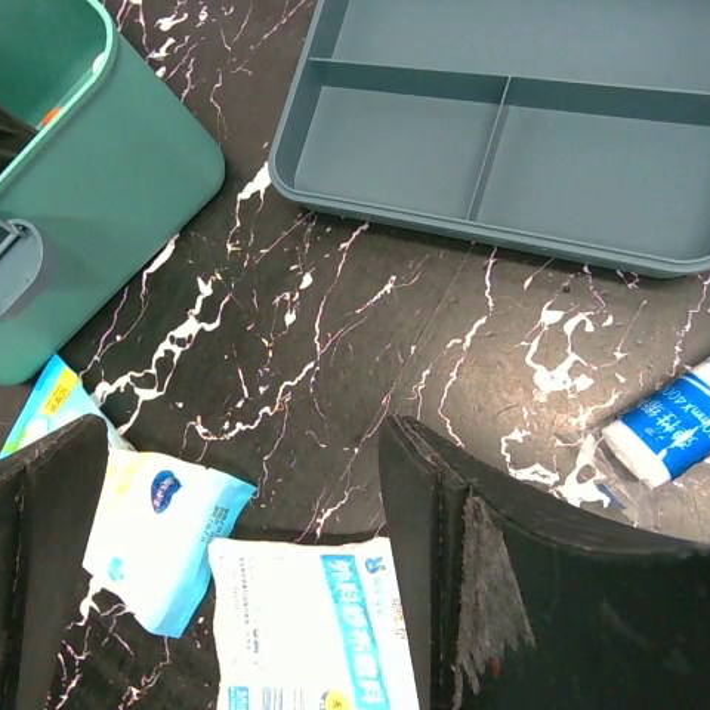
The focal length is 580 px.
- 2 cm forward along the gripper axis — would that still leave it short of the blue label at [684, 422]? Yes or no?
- yes
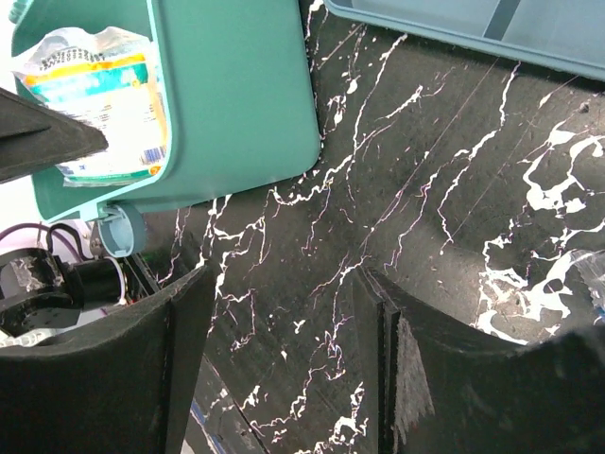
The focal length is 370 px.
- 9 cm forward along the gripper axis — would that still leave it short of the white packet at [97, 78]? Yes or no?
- yes
